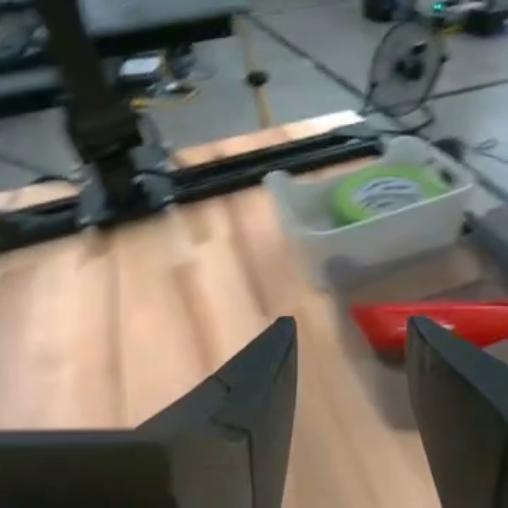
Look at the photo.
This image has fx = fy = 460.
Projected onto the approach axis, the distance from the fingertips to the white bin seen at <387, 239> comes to 32.6 cm.
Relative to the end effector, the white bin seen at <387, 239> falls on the right.
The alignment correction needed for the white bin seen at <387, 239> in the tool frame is 6.0 cm right and 8.3 cm down.
